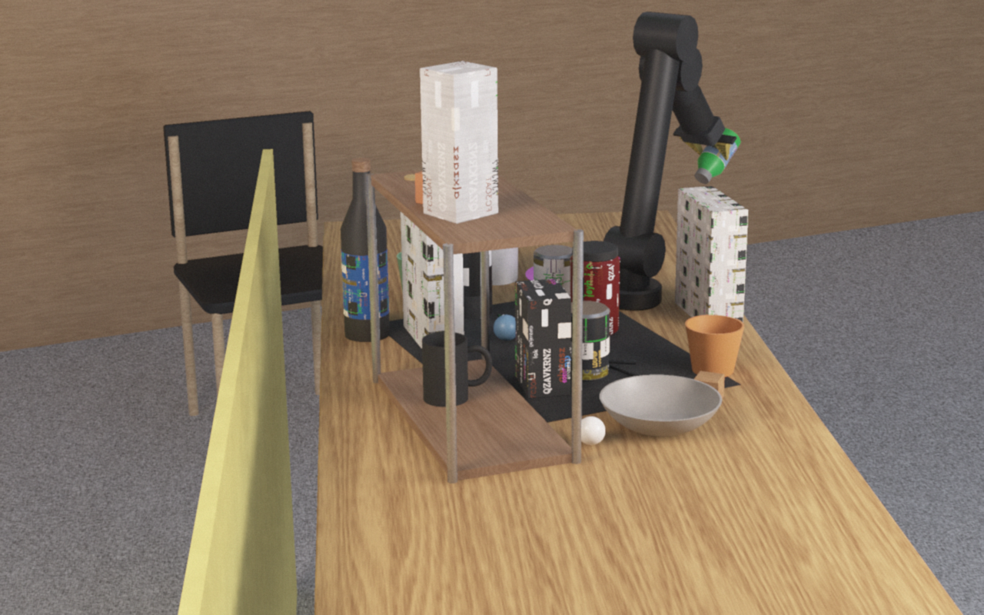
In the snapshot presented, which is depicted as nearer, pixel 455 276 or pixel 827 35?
pixel 455 276

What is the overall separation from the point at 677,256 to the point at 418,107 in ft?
9.096

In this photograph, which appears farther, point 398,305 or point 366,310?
point 398,305

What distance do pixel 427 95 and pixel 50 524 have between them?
89.13 inches

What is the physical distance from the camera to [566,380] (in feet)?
7.928

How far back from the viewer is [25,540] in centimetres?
388.3

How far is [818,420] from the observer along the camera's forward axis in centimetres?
233.1

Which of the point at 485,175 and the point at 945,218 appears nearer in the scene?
the point at 485,175

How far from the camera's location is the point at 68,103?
195.76 inches

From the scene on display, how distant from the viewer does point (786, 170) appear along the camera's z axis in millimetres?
6128

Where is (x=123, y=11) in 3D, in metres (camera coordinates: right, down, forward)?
(-1.142, -0.916, 4.956)

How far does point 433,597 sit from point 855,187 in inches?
186.94

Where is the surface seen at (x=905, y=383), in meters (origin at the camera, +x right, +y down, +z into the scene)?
(1.240, 0.227, 4.799)

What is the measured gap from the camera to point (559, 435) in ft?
7.380

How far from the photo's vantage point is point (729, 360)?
248.1 centimetres

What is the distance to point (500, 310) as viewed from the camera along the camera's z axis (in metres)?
2.796

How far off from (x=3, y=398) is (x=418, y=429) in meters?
2.812
